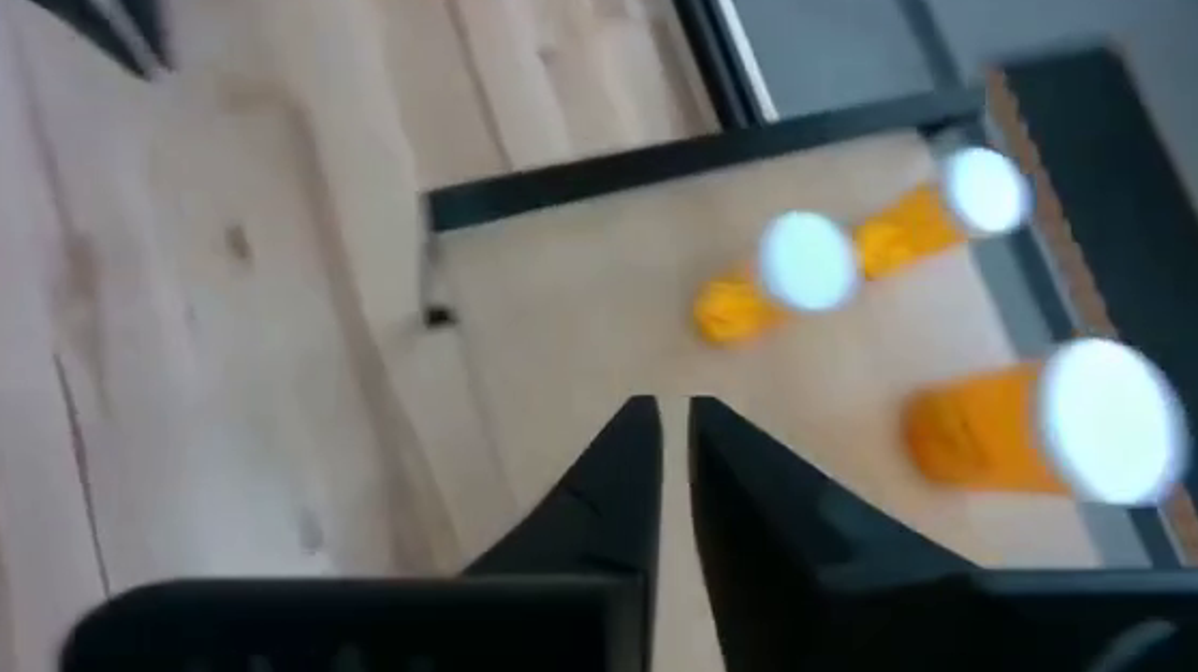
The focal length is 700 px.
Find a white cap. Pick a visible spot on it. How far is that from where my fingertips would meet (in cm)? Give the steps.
Where the fingertips would meet: pixel (688, 440), depth ≈ 10.9 cm
White cap: pixel (1108, 408), depth ≈ 18.7 cm
Forward = object depth - fingertip depth = 18.7 - 10.9 = 7.8 cm
Right of the fingertips ≈ 12.1 cm
Down from the fingertips ≈ 0.5 cm
Total distance = sqrt(forward^2 + right^2 + down^2) = sqrt(7.8^2 + 12.1^2 + 0.5^2) = 14.4 cm
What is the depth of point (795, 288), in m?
0.177
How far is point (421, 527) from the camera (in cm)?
33.3
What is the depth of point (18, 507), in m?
0.293
